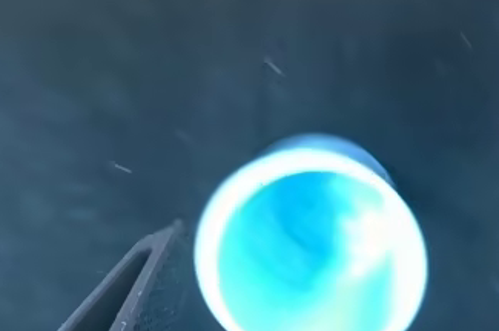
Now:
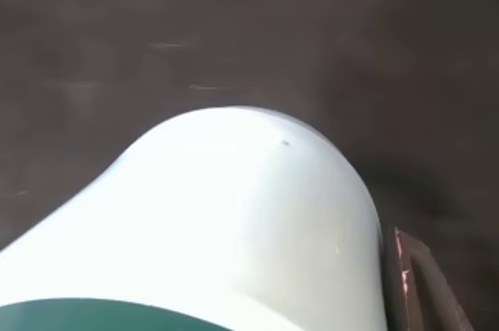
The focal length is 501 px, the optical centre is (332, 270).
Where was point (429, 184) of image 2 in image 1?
[50, 187]
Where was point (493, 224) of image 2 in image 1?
[104, 199]
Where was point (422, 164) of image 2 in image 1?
[39, 175]
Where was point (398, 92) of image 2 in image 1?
out of view
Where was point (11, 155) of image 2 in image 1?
out of view
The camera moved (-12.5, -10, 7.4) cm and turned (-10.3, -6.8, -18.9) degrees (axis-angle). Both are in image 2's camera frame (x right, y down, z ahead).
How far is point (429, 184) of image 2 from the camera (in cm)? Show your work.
Same point in image 1: (50, 187)
Lens distortion: small
With the camera's turn undone = (50, 187) rotated by (10.3, 6.8, 18.9) degrees = (164, 19)
Shift in x = 164 − 429 = -265 px
Pixels from centre = 164 − 332 = -168 px
Depth = (focal length × move right − pixels from centre × move ahead) / shift = (501 × (-12.5) − (-168) × 7.4) / (-265) = (-6262.5 − (-1243.2)) / (-265) = -5019.3 / (-265) = 18.9 cm
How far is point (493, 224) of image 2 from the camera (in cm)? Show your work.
Same point in image 1: (104, 199)
Lens distortion: small
With the camera's turn undone = (104, 199) rotated by (10.3, 6.8, 18.9) degrees = (211, 48)
Shift in x = 211 − 493 = -282 px
Pixels from centre = 211 − 332 = -121 px
Depth = (focal length × move right − pixels from centre × move ahead) / shift = (501 × (-12.5) − (-121) × 7.4) / (-282) = (-6262.5 − (-895.4)) / (-282) = -5367.1 / (-282) = 19.0 cm
